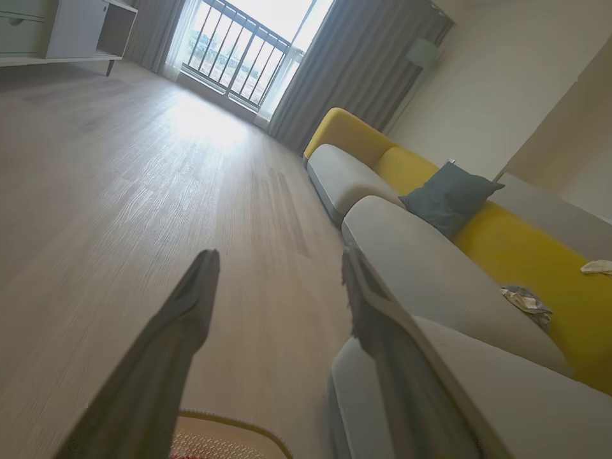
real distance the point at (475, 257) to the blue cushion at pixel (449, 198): 0.4 m.
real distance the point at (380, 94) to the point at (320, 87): 0.7 m.
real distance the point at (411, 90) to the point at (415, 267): 3.0 m.
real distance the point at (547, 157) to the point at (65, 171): 2.8 m.
